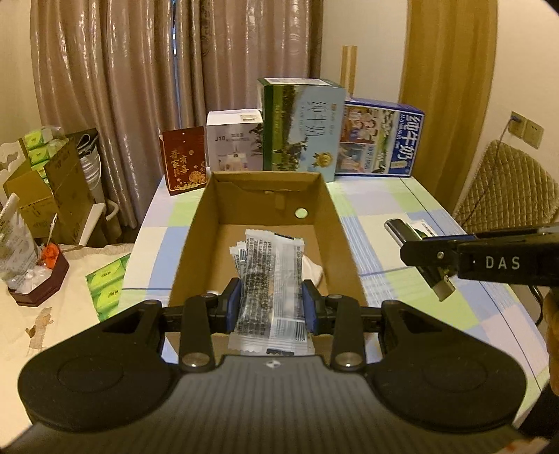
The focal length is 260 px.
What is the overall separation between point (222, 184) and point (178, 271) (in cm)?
25.2

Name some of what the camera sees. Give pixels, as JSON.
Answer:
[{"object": "counter", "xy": [402, 216]}]

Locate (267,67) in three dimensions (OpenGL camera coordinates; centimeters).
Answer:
(-3.4, 87.3, -130.5)

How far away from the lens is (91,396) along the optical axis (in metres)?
0.037

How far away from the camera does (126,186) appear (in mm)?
1544

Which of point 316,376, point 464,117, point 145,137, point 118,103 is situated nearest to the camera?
point 316,376

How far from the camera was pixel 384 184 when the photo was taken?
0.733 metres

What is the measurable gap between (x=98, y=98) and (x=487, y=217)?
80.45 inches

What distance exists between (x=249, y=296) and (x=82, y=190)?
4.442ft

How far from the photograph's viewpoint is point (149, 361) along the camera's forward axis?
0.179 ft

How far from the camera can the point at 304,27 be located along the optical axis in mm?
1173

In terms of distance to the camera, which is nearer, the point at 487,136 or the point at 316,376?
the point at 316,376

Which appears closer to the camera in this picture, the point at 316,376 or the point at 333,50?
the point at 316,376

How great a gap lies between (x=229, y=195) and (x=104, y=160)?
1317 millimetres

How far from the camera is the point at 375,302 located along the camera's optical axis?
410 mm

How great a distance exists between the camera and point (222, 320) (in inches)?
3.97

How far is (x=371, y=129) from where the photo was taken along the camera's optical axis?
672 mm

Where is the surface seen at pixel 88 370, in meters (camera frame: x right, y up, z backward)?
(-0.047, -0.038, -0.045)
